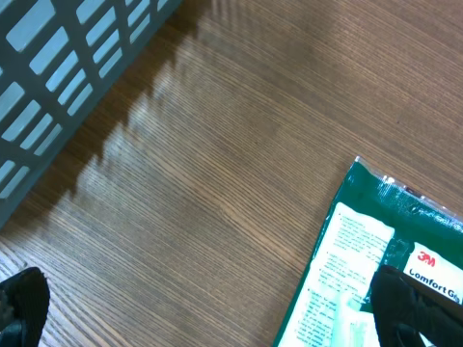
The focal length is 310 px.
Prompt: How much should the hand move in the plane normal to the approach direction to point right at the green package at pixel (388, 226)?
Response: Right by 0.150 m; down by 0.085 m.

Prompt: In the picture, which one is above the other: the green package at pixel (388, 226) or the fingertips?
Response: The green package at pixel (388, 226).

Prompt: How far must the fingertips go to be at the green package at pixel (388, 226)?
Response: About 0.227 m.

